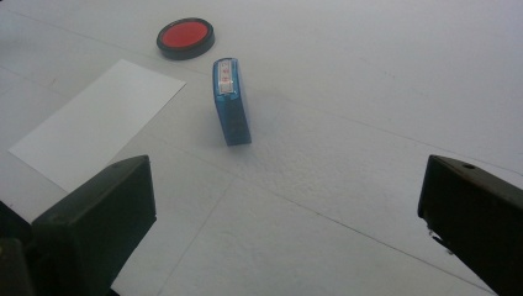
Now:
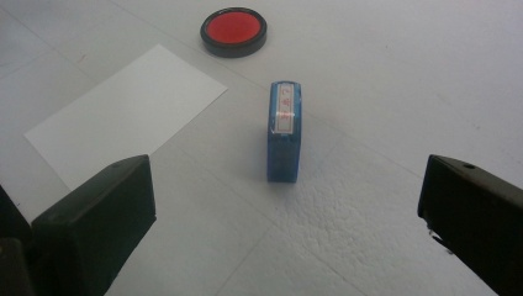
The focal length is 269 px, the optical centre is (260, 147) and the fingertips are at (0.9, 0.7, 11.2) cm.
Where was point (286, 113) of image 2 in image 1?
[226, 79]
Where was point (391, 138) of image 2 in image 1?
[326, 96]
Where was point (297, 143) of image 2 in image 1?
[240, 102]
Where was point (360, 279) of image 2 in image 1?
[312, 202]
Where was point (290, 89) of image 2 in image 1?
[228, 62]
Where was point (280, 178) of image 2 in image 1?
[236, 139]
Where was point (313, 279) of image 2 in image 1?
[274, 210]
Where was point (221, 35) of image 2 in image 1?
[174, 41]
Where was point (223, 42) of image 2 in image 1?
[177, 46]
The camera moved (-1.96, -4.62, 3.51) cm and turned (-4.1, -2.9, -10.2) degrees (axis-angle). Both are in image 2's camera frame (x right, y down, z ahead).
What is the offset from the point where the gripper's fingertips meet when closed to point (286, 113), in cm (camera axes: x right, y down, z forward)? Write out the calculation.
Same point in image 1: (226, 79)
Lens distortion: small
Corrected for the turn = (226, 79) rotated by (4.1, 2.9, 10.2) degrees = (254, 55)
Parallax in y = 55 − 113 = -58 px
Pixels from centre = 55 − 147 = -92 px
Depth = (focal length × move down − pixels from centre × move ahead) ÷ parallax = (269 × (-4.62) − (-92) × 3.51) ÷ (-58) = (-1242.78 − (-322.92)) ÷ (-58) = -919.86 ÷ (-58) = 15.9 cm
Right of the camera = (x − centre x) × depth ÷ focal length = (286 − 260) × 15.9 ÷ 269 = 1.5 cm
Down from the camera = (y − centre y) × depth ÷ focal length = (113 − 147) × 15.9 ÷ 269 = -2.0 cm
Offset = (right, down, depth) − fingertips = (1.5, -2.0, 15.9) − (0.9, 0.7, 11.2) = (0.6, -2.7, 4.7) cm
Between the fingers? no
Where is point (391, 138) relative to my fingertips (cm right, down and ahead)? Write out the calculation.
Same point in image 1: (326, 96)
Lens distortion: small
Corrected for the turn = (326, 96) rotated by (4.1, 2.9, 10.2) degrees = (352, 89)
Parallax in y = 89 − 138 = -49 px
Pixels from centre = 89 − 147 = -58 px
Depth = (focal length × move down − pixels from centre × move ahead) ÷ parallax = (269 × (-4.62) − (-58) × 3.51) ÷ (-49) = (-1242.78 − (-203.58)) ÷ (-49) = -1039.2 ÷ (-49) = 21.2 cm
Right of the camera = (x − centre x) × depth ÷ focal length = (391 − 260) × 21.2 ÷ 269 = 10.3 cm
Down from the camera = (y − centre y) × depth ÷ focal length = (138 − 147) × 21.2 ÷ 269 = -0.7 cm
Offset = (right, down, depth) − fingertips = (10.3, -0.7, 21.2) − (0.9, 0.7, 11.2) = (9.4, -1.4, 10.0) cm
Between the fingers? no
